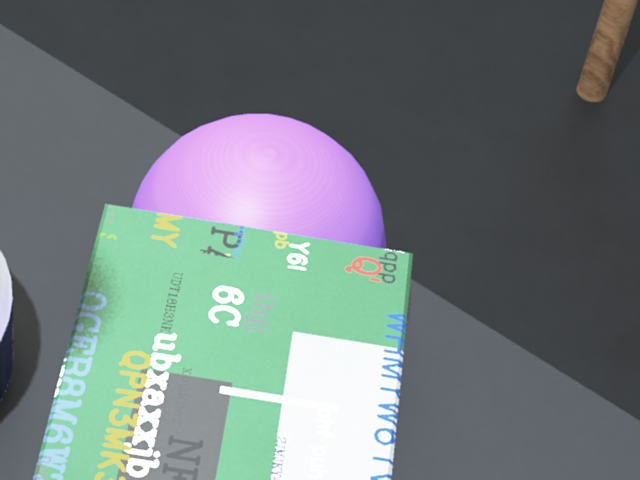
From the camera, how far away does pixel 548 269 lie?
146.7 cm

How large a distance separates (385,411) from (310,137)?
0.585ft

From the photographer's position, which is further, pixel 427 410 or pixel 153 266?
pixel 427 410

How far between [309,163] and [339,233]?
21mm

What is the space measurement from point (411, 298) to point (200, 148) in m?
0.10

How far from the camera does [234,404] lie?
311 millimetres

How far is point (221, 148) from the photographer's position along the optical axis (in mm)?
472

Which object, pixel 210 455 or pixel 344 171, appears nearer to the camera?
pixel 210 455

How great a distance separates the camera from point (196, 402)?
31.0 centimetres

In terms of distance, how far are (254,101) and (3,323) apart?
109.5 centimetres

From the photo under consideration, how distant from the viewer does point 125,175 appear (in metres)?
0.56

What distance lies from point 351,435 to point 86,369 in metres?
0.05

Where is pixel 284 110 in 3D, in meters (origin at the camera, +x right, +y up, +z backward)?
(-0.032, 0.116, -1.556)

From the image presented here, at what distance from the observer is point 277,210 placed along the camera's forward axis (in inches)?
18.19

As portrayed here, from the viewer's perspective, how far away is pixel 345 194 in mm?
474

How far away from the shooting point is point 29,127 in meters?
0.57

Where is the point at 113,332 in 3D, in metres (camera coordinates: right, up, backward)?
(-0.038, -0.017, -0.318)

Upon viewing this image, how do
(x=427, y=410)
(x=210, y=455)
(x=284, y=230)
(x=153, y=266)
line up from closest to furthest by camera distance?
1. (x=210, y=455)
2. (x=153, y=266)
3. (x=284, y=230)
4. (x=427, y=410)

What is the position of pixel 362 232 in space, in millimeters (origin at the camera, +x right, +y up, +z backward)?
(12, 2, -476)

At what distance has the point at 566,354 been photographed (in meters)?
1.41

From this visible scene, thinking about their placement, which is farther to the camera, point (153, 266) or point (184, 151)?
point (184, 151)

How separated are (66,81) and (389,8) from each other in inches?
43.48

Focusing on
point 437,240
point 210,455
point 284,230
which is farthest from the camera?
point 437,240
